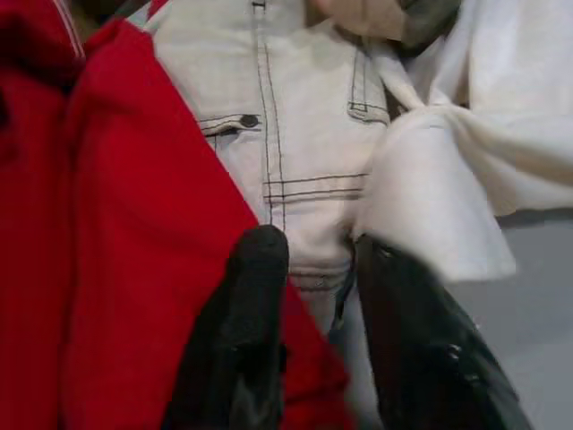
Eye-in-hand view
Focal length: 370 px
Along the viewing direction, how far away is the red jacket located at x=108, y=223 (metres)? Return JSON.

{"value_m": 0.127}

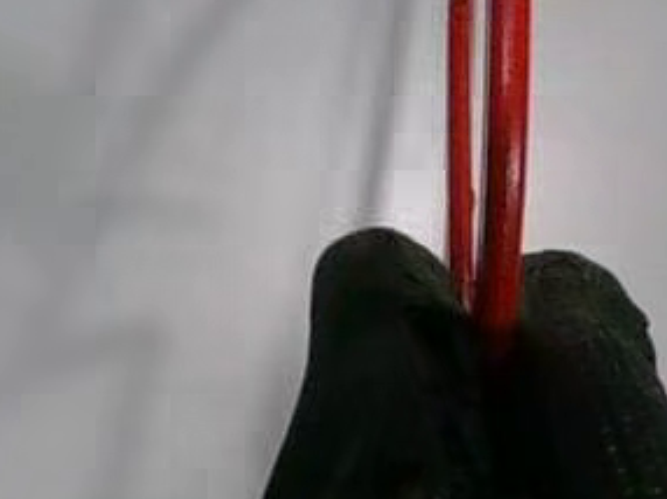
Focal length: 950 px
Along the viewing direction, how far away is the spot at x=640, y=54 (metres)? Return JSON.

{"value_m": 0.205}

